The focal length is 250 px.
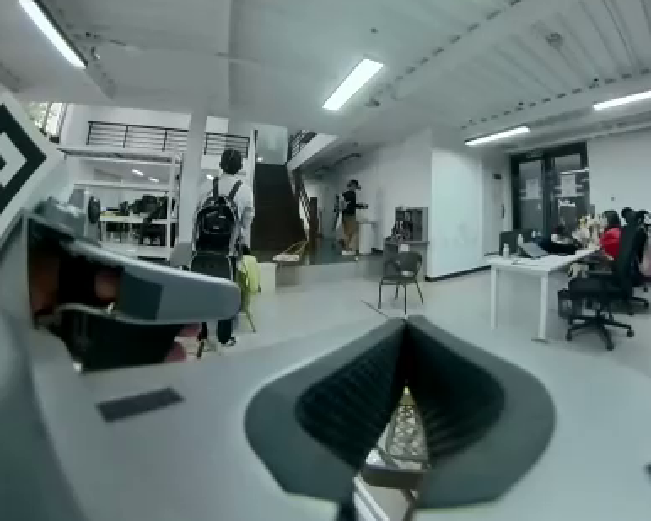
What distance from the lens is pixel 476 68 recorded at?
1875 millimetres

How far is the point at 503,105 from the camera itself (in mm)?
2547

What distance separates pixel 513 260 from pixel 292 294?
2.941 m

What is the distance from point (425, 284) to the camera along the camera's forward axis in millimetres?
4024

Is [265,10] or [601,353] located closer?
[601,353]

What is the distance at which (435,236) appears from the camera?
404.3cm

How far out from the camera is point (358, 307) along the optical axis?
321.7 centimetres

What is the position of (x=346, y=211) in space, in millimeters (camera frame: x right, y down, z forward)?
(414, -997, 5226)

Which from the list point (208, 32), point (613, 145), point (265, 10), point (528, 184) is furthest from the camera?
point (528, 184)

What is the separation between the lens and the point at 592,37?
0.817m

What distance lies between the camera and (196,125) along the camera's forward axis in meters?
3.514

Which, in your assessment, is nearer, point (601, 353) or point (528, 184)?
point (601, 353)

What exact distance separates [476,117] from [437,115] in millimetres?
692

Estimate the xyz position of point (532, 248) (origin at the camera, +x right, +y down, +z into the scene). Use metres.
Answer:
(1.903, -0.009, 1.886)

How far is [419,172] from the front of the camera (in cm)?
412.0

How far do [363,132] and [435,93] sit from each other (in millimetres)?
1948

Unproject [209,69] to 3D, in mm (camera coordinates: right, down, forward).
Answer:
(-1571, -2150, 2571)

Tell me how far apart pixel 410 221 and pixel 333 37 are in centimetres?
324.3

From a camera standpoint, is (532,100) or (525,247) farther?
(532,100)

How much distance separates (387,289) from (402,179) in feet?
7.191

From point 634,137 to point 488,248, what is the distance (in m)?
3.553

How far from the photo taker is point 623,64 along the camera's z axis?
34.87 inches

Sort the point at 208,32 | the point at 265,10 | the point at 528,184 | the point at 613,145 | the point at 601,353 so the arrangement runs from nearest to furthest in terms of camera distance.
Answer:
the point at 601,353 < the point at 265,10 < the point at 208,32 < the point at 613,145 < the point at 528,184
